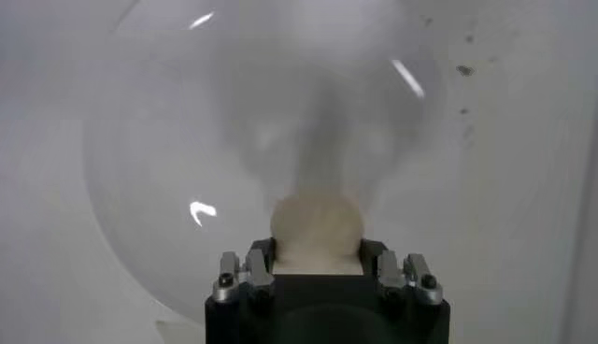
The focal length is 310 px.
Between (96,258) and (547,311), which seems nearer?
(96,258)

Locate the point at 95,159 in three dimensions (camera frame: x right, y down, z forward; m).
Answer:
(-0.172, -0.014, 0.256)

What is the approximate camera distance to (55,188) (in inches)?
10.44

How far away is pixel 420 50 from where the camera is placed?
284 millimetres

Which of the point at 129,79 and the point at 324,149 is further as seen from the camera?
the point at 324,149

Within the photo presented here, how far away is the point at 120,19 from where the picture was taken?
10.18 inches

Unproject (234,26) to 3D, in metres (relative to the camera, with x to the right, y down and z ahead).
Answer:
(-0.057, -0.126, 0.262)

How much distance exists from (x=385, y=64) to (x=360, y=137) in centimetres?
7.2

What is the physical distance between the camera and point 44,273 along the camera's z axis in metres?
0.271

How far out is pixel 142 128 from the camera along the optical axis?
0.852 feet

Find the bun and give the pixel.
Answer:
(315,226)

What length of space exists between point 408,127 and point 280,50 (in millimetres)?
141

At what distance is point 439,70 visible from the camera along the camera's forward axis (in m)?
0.292

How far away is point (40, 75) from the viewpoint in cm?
25.6

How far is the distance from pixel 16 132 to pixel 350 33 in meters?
0.300

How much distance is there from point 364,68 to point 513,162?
7.42 inches

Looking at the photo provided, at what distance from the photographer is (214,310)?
137 millimetres

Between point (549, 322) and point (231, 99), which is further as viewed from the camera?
point (549, 322)
